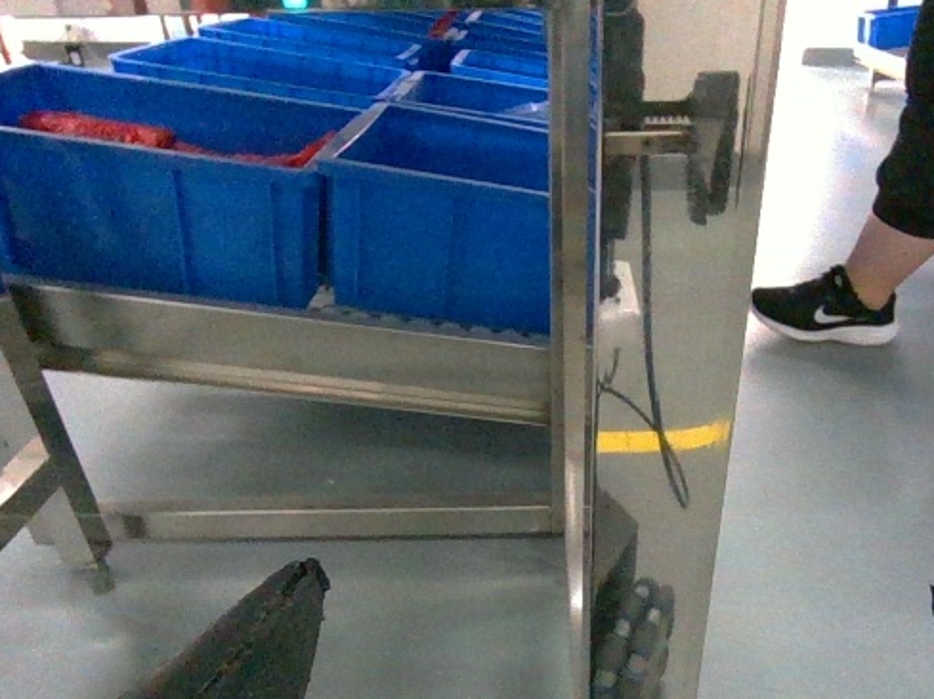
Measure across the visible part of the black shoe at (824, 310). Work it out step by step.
Physical span: about 12.9 cm
Endpoints: (824, 274), (824, 340)
Span in the image = 340 - 274 = 66 px
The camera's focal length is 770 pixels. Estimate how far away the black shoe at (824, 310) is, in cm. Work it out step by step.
Depth = focal length * physical span / span in the image = 770 * 12.9 / 66 = 150.5 cm
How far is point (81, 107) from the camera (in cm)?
106.4
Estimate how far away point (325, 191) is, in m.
0.844
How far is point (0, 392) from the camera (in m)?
0.752
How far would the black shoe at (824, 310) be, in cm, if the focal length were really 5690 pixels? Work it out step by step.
Depth = focal length * physical span / span in the image = 5690 * 12.9 / 66 = 1112.1 cm
